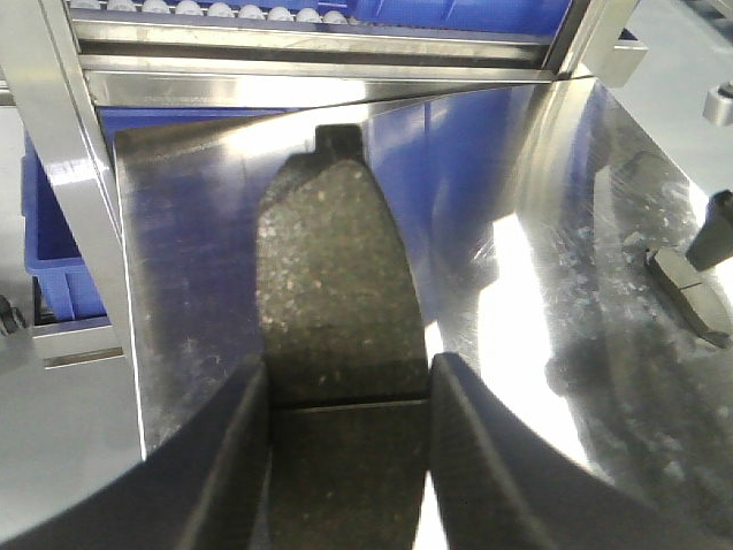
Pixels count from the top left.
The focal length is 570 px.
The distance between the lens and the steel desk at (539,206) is 60 cm.
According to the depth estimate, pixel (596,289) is 54 cm from the camera.
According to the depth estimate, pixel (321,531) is 13 cm from the camera.
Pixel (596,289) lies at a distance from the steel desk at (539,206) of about 11 cm.
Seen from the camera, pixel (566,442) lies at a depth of 44 cm.
